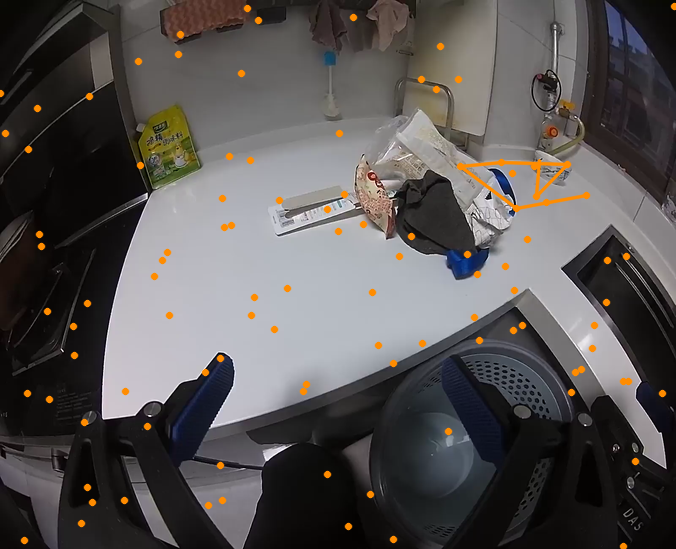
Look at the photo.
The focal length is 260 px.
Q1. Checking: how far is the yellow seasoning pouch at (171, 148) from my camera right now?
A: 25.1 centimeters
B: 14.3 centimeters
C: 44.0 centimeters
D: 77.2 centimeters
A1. C

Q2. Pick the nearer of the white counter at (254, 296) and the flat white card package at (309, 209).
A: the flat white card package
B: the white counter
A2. B

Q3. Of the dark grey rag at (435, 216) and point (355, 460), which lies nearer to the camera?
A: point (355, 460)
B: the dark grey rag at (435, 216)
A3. B

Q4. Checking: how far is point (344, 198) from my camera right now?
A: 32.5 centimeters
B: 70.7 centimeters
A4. A

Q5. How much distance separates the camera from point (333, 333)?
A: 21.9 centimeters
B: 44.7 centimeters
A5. A

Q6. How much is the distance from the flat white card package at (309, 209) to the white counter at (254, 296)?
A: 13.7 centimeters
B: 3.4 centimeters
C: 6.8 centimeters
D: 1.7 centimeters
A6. A

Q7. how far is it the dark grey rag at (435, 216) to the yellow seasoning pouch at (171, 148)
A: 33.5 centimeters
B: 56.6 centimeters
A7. B

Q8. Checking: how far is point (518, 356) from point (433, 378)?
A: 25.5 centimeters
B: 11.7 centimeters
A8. B

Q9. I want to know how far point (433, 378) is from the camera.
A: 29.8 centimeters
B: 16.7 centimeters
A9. A

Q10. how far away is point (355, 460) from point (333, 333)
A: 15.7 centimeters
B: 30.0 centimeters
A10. B

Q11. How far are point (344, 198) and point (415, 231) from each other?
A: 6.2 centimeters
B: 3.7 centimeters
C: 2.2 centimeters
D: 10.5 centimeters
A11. D

